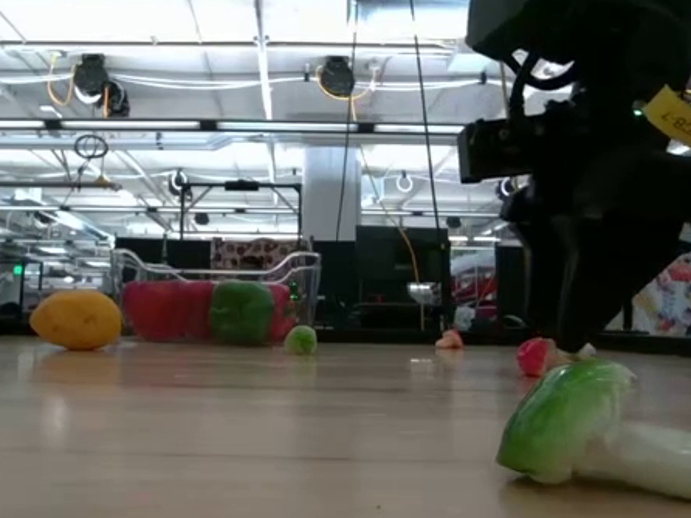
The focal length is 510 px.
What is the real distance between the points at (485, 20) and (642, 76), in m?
0.089
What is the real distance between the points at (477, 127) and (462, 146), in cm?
2.4
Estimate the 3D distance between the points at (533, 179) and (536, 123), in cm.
6.8
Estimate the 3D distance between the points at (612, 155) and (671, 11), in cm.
11.5
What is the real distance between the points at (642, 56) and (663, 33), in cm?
1.5
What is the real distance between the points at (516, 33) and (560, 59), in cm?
3.7
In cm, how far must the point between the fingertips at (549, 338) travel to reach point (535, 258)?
5.9
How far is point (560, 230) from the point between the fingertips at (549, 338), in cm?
7.7
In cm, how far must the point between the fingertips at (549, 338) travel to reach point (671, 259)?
8.3
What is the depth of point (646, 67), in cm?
27.1
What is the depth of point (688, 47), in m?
0.270
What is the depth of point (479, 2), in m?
0.281
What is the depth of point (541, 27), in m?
0.262
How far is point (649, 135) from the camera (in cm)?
27.2
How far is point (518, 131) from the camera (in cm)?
27.1
